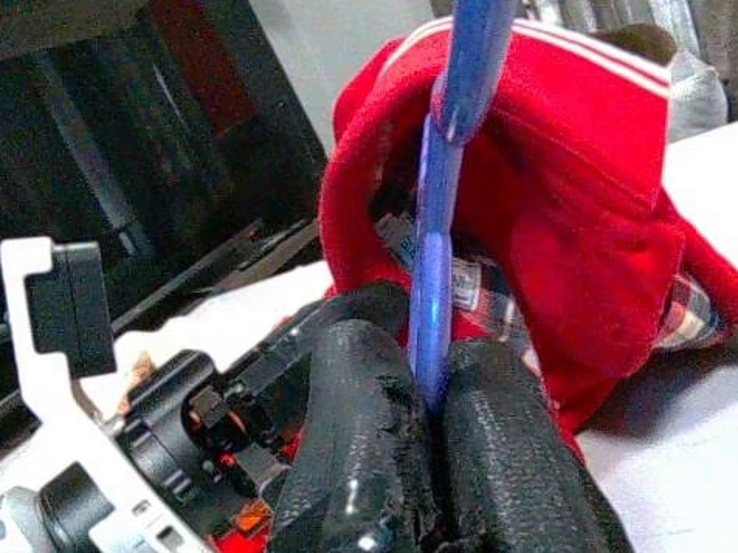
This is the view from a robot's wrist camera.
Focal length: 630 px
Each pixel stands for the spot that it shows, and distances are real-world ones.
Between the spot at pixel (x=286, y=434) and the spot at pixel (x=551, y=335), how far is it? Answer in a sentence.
The vector from the spot at pixel (x=551, y=335) to the spot at pixel (x=286, y=434) has a length of 11.6 cm.
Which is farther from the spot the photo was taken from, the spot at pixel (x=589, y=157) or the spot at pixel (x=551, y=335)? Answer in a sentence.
Given the spot at pixel (x=589, y=157) and the spot at pixel (x=551, y=335), the farther one from the lens is the spot at pixel (x=551, y=335).
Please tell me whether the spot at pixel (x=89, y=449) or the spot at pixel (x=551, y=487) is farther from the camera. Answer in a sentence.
Between the spot at pixel (x=89, y=449) and the spot at pixel (x=551, y=487), the object deeper in the scene is the spot at pixel (x=89, y=449).
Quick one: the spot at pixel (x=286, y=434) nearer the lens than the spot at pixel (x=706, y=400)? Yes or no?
Yes.
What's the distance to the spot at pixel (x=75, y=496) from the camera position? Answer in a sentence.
The spot at pixel (x=75, y=496) appears at a camera distance of 19.0 cm.
